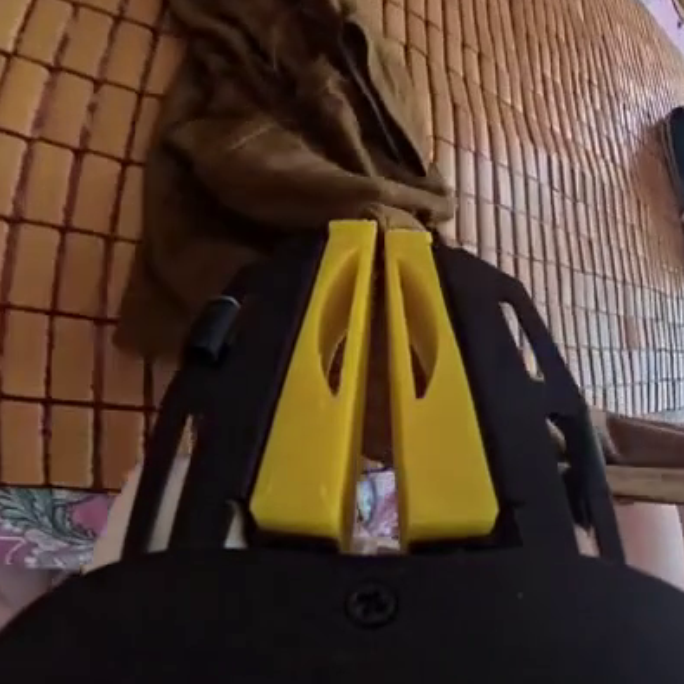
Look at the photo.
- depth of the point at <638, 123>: 0.705 meters
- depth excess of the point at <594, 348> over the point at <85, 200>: 0.288 meters
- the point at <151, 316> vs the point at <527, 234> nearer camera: The point at <151, 316>
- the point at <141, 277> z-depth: 0.268 meters
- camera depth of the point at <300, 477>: 0.073 meters
